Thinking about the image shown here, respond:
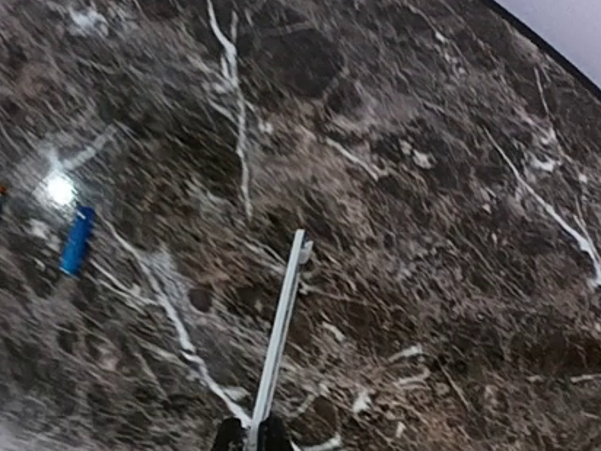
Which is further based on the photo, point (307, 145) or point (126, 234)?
point (307, 145)

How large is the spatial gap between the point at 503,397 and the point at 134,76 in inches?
12.97

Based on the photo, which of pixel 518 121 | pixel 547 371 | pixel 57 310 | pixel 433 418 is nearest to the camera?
pixel 57 310

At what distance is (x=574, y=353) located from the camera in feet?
1.049

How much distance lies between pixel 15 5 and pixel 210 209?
22.9 centimetres

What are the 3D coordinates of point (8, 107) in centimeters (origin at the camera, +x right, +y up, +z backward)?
(-20.0, 7.9, -29.5)

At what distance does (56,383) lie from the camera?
0.259 m

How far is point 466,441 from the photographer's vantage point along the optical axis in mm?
292

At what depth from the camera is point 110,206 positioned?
11.50 inches

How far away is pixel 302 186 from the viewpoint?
316mm

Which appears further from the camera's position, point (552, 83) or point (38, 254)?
point (552, 83)

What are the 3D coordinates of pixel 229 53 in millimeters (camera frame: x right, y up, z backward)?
(-48, 120, -333)

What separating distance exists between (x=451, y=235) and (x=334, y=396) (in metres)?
0.129

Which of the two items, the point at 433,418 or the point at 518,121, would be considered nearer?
the point at 433,418

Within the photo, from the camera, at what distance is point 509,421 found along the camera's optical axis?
30.0 cm

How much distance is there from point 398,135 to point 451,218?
0.067 m

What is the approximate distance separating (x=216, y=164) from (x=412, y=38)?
183 mm

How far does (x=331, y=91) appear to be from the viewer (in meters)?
0.338

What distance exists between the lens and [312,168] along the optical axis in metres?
0.321

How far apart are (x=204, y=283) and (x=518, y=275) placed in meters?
0.211

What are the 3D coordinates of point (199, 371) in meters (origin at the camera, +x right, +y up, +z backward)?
(-0.057, -0.085, -0.277)

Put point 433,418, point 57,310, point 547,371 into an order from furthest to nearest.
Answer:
point 547,371 > point 433,418 > point 57,310

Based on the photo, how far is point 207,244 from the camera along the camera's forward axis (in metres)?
0.297
